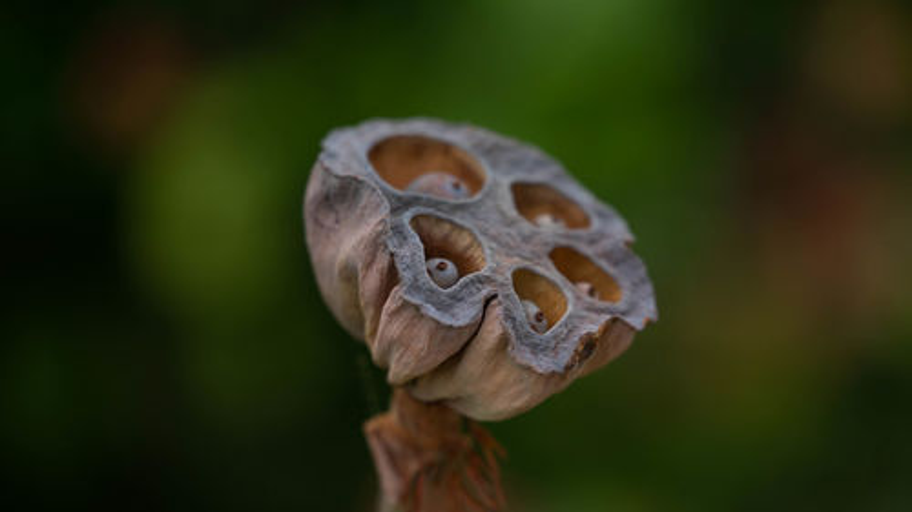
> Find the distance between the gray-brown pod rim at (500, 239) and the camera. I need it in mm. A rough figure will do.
That's 198 millimetres.
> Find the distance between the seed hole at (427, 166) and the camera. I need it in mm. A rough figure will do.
That's 217 millimetres.
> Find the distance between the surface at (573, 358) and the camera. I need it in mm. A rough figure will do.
That's 183 millimetres.
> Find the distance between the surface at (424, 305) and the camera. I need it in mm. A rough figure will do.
That's 179 millimetres.
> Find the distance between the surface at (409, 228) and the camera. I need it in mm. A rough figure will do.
That's 189 millimetres.
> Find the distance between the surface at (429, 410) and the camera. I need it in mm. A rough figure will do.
That's 205 millimetres.
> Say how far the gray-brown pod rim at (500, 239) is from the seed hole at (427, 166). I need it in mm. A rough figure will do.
It comes to 23 millimetres.
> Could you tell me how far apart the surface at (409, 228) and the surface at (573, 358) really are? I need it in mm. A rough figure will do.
That's roughly 26 millimetres.
